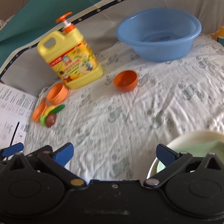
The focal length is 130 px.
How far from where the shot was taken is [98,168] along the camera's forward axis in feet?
0.840

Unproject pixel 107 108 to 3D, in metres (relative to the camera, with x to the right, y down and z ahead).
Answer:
(-0.011, -0.009, 0.343)

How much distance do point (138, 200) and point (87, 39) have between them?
564 mm

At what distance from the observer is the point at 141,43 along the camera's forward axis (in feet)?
0.920

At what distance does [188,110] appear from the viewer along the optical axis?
23.7 centimetres

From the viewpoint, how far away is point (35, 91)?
67.0 cm

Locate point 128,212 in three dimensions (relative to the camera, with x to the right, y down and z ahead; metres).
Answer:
(0.006, 0.039, 0.038)

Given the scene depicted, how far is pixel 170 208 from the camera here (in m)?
0.037

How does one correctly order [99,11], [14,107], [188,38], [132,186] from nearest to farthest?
[132,186]
[188,38]
[99,11]
[14,107]

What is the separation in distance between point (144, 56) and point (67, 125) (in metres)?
0.318

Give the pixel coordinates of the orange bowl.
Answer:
(126,81)

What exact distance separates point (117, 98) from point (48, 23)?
0.461 meters

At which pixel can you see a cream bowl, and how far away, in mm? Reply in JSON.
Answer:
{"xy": [204, 134], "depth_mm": 176}

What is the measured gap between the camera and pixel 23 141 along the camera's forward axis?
49.2cm

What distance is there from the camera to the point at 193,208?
32 millimetres

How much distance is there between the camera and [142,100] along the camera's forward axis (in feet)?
1.012

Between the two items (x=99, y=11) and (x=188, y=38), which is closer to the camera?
(x=188, y=38)

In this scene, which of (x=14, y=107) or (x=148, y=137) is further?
(x=14, y=107)

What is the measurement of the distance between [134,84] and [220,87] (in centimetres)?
22.5

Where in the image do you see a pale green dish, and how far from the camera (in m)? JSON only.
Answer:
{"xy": [216, 150], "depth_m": 0.158}
